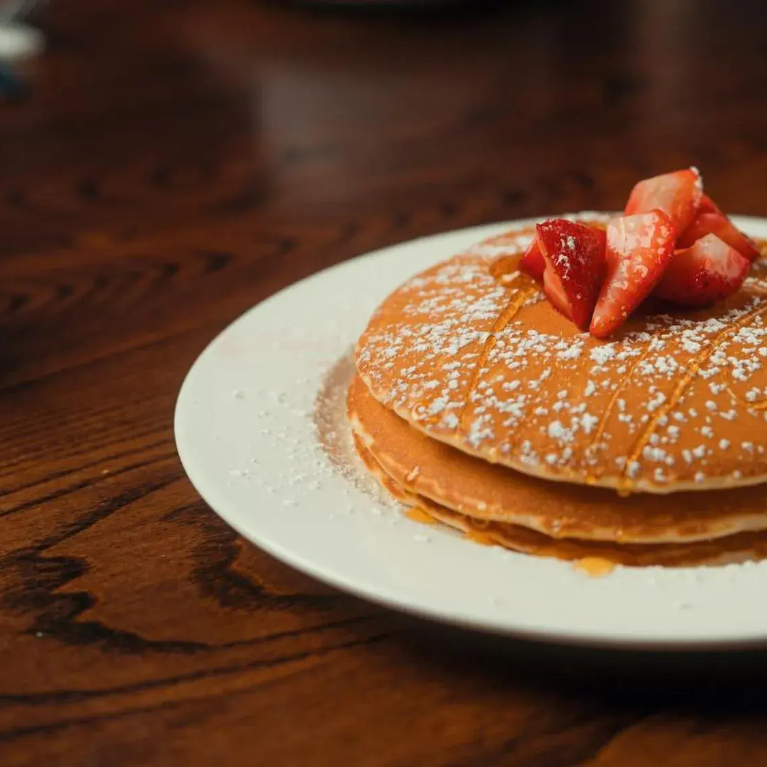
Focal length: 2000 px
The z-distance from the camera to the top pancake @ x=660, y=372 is 53 cm.
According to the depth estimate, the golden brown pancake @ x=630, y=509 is 51 cm from the camera.
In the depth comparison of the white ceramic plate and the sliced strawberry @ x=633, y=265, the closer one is the white ceramic plate.
